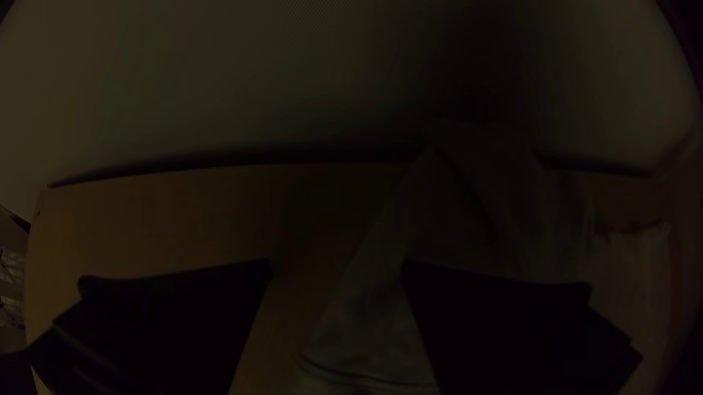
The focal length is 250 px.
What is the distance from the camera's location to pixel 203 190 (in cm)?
14.3

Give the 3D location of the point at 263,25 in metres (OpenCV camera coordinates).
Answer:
(-0.033, -0.080, 0.092)

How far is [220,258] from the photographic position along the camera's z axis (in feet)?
0.417

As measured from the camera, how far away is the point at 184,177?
0.480 feet

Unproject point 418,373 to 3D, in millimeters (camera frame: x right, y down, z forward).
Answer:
(42, 87, 100)

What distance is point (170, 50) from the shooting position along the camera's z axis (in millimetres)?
93

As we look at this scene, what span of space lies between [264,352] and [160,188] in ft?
0.413

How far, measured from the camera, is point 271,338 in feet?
0.364

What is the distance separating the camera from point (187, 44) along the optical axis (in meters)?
0.093

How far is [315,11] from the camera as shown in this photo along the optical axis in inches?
3.46

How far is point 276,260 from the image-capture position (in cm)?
12.7

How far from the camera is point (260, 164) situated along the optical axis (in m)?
0.163

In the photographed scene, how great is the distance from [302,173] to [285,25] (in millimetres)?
84

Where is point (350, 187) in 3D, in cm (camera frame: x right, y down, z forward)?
(0.8, -0.7, 14.3)

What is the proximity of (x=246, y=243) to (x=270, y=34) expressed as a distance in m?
0.108

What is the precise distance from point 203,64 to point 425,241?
0.143m

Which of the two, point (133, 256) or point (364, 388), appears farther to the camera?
point (133, 256)

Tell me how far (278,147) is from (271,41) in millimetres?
78

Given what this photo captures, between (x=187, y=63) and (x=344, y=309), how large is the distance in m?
0.150

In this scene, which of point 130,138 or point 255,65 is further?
point 130,138
